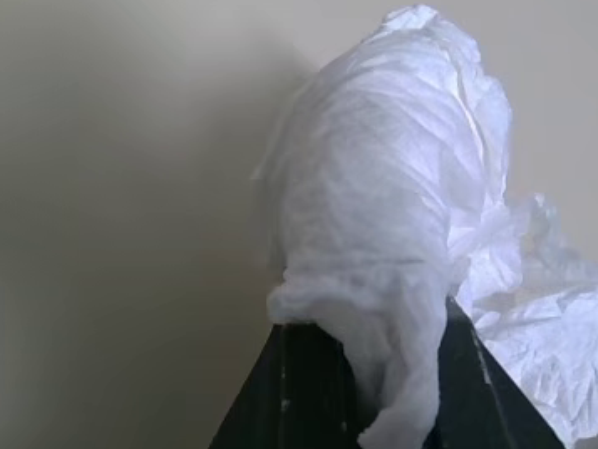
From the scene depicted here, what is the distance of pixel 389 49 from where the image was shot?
0.096 metres

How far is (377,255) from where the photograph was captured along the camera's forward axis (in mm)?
69

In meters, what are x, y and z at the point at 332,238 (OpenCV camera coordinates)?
(0.004, 0.002, 0.071)

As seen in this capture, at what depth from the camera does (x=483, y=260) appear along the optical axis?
4.24 inches

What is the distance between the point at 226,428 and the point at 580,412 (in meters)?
0.076

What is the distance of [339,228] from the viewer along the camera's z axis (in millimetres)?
72

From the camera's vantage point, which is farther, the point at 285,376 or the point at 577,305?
the point at 577,305

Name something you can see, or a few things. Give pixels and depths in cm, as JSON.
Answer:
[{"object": "crumpled white tissue", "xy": [402, 225], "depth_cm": 7.1}]

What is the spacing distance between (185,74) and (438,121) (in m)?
0.060

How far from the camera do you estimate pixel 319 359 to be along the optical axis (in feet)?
0.214

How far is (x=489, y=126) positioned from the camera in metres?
0.107

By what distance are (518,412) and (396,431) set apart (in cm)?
1.2

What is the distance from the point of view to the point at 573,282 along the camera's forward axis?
0.390 feet

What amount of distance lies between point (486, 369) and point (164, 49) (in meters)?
0.092

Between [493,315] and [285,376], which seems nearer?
[285,376]

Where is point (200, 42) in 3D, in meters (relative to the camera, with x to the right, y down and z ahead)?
(-0.020, -0.037, 0.135)

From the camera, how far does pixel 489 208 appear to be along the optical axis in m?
0.107
